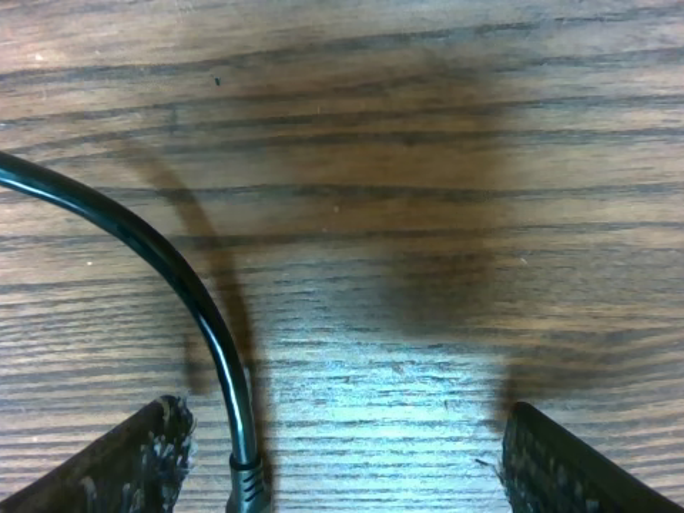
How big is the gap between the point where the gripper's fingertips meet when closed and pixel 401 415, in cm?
1.4

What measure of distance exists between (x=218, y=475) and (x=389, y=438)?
4.4 centimetres

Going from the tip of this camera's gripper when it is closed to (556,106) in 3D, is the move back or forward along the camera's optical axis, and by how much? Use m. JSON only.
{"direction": "back", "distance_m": 0.017}

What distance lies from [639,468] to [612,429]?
1.3 cm

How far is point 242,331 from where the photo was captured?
9.9 cm

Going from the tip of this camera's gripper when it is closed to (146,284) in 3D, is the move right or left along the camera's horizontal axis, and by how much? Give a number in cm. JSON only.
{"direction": "left", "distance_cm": 4.3}

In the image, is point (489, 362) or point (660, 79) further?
point (489, 362)

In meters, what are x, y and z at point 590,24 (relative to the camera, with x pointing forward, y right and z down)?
(0.073, 0.041, -0.038)

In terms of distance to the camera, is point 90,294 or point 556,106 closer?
point 556,106

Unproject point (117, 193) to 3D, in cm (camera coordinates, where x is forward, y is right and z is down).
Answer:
(9.1, -4.4, -1.2)

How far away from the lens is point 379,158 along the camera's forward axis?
8.4cm

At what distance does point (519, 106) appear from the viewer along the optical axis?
7.9cm

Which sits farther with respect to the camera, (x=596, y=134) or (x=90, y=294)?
(x=90, y=294)

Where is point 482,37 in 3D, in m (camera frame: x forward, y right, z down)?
(0.076, 0.023, -0.036)

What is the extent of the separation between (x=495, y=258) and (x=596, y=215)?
0.78 inches

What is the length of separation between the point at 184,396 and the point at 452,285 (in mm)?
66

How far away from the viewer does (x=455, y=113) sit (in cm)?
8.0

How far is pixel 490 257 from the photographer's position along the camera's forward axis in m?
0.089

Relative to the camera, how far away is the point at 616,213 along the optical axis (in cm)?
8.4

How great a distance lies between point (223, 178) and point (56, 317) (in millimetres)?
51

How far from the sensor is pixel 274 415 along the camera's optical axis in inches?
4.20

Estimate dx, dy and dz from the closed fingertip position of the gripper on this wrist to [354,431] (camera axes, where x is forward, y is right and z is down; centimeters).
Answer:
(1.1, 0.1, 0.6)

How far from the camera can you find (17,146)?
0.293ft

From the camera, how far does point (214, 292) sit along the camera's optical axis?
0.097m
